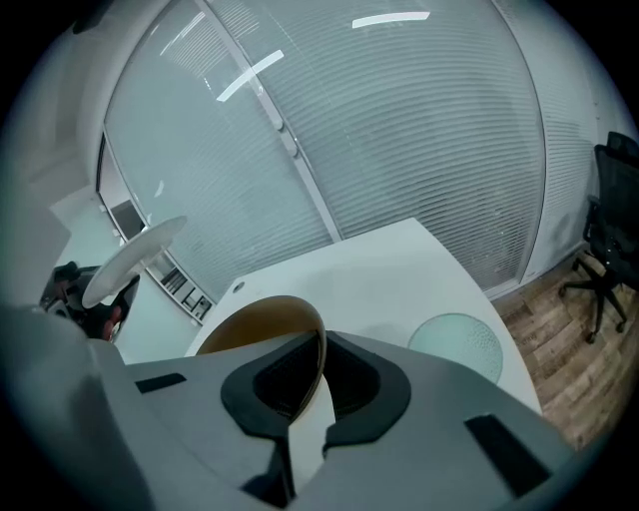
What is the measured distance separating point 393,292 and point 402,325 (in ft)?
0.22

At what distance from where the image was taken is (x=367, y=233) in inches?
18.63

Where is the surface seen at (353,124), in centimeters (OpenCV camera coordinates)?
(10.4, -39.7, 37.4)

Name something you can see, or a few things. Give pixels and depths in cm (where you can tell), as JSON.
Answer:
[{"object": "bowl", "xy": [254, 322]}, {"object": "round pale green disc", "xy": [454, 343]}, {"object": "office chair", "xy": [612, 231]}, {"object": "plate", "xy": [133, 260]}, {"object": "table", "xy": [369, 279], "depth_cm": 31.1}]

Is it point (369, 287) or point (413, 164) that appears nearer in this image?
point (369, 287)

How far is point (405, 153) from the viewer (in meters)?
0.39

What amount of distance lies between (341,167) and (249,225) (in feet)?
1.47

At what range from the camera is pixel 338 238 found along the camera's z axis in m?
0.56

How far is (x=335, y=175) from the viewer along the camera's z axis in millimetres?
472

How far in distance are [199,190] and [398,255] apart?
2.678 ft

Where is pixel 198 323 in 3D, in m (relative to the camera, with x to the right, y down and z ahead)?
(-1.513, 0.877, 1.470)

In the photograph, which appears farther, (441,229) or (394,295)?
(441,229)

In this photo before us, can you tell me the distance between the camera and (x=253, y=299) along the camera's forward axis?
462 mm

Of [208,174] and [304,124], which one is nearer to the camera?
[304,124]

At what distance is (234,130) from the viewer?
1.348ft

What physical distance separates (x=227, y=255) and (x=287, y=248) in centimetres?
35.9

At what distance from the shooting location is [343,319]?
10.33 inches

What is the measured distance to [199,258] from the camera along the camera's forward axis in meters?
0.78
